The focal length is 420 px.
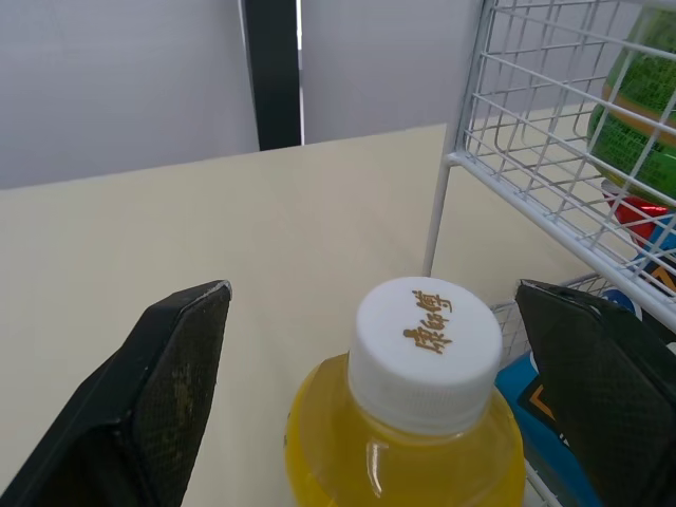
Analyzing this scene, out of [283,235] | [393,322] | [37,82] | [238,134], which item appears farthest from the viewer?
[238,134]

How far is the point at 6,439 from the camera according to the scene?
0.737 feet

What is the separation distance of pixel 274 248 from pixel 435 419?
28.4 cm

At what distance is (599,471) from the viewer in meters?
0.072

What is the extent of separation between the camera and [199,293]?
8.5 cm

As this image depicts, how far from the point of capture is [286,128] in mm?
639

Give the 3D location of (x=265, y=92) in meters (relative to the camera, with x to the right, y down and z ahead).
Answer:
(-0.111, -0.238, 0.598)

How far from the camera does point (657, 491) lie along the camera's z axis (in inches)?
2.35

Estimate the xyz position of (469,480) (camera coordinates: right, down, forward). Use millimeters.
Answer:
(27, 48, 89)

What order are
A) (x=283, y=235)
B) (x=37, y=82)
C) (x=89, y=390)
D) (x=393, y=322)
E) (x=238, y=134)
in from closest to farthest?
1. (x=89, y=390)
2. (x=393, y=322)
3. (x=283, y=235)
4. (x=37, y=82)
5. (x=238, y=134)

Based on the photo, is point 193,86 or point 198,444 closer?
point 198,444

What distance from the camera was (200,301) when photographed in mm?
81

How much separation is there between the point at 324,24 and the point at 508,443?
2.045ft

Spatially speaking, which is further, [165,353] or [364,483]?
[364,483]

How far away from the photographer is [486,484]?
0.090 metres

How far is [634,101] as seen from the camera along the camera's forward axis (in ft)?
0.438

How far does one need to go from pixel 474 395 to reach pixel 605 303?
3.0 cm

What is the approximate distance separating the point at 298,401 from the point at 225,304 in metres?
0.035

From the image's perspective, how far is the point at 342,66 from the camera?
0.635 m

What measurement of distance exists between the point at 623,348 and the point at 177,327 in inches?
2.86

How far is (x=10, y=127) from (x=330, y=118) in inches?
17.03

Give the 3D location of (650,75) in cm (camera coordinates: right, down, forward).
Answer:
(9.5, -5.6, 12.7)
